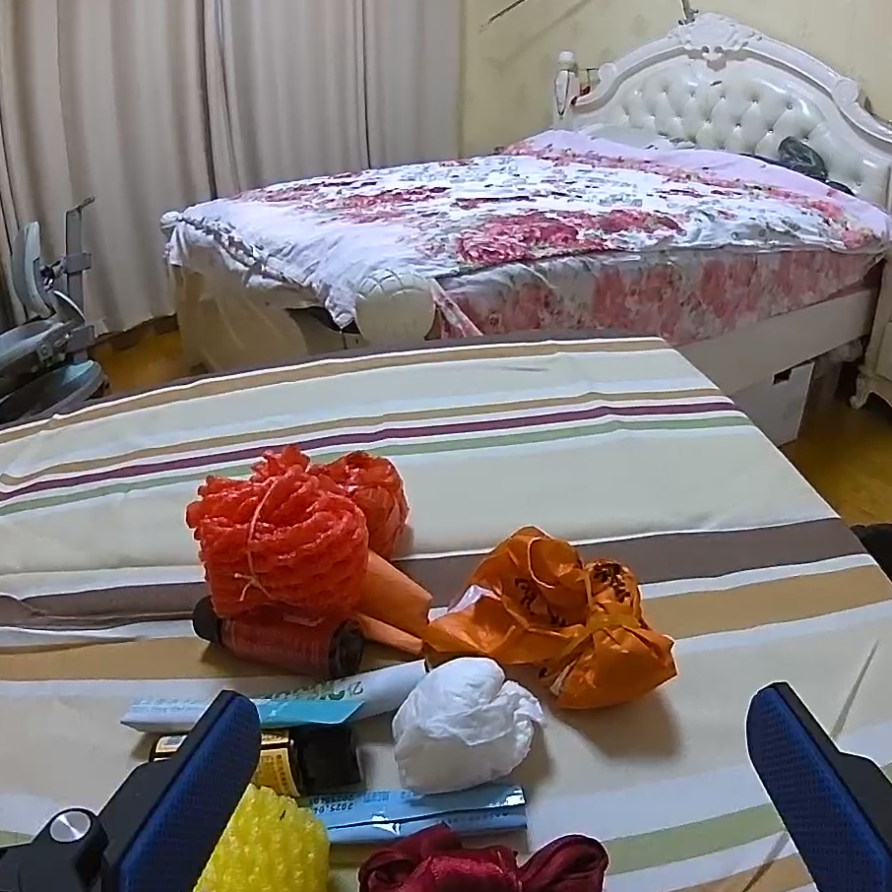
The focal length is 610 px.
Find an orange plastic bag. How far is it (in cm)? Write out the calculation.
Pixel: (544, 607)
Endpoints: (541, 674), (591, 562)
Size in the image = √((591 - 541)² + (674 - 562)²) = 123 px
Actual size ≈ 4.3 cm
Depth = focal length · actual size / size in the image = 610 · 4.3 / 123 = 21.3 cm
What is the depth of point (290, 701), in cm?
18.6
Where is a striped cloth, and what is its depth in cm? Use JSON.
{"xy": [3, 666], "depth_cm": 21.2}
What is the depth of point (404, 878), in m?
0.136
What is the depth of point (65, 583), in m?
0.258
